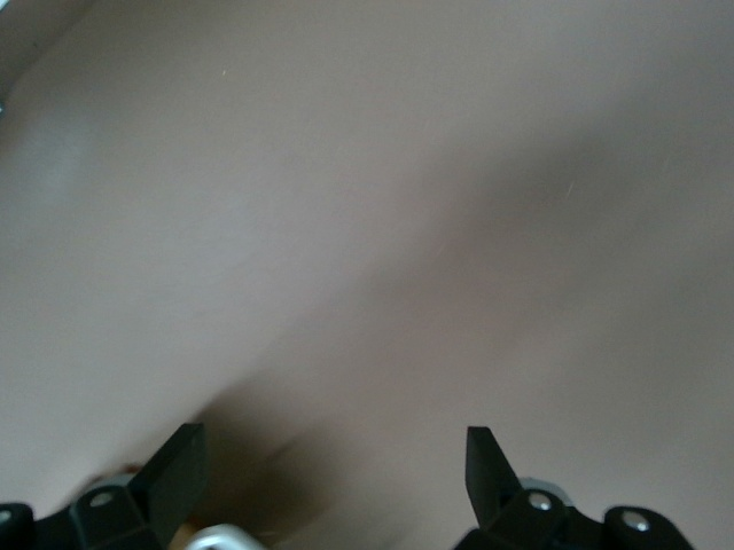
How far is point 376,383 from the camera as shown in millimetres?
456

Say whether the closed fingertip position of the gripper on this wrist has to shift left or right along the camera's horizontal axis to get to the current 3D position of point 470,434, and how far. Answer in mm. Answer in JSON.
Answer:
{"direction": "right", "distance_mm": 43}

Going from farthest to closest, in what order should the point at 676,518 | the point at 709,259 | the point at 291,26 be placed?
the point at 676,518, the point at 709,259, the point at 291,26

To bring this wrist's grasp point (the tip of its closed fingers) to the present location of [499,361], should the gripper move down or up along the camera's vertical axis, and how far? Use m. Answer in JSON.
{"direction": "down", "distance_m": 0.026}

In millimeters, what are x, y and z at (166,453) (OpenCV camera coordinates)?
(-59, 51, 128)

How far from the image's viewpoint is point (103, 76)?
399 millimetres

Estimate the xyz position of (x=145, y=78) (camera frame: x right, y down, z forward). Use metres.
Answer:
(-0.203, -0.180, 0.398)

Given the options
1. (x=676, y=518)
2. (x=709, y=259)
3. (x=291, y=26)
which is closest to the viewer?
(x=291, y=26)

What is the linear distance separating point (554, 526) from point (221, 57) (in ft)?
1.39

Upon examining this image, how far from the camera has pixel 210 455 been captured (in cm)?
48.3

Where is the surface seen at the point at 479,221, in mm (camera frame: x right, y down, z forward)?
(103, -52, 416)

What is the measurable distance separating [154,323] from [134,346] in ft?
0.11

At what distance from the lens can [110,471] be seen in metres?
0.49

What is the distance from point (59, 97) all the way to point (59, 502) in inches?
17.38

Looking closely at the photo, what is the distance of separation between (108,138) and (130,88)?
0.05 m

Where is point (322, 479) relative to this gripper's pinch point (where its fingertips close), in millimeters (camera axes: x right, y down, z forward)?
(-41, 163, 321)

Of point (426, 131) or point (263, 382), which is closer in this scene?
point (426, 131)

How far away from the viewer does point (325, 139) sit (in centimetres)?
40.4

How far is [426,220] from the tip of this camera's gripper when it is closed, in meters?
0.28

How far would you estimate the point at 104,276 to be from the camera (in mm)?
441

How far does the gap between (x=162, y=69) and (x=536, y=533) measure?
1.464 feet

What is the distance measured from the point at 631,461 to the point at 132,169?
585mm

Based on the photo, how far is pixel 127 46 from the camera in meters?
0.39

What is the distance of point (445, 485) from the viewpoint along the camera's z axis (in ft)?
1.57

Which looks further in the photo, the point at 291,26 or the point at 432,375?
the point at 432,375

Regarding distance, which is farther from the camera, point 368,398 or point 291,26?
point 368,398

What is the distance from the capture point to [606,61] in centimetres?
38.1
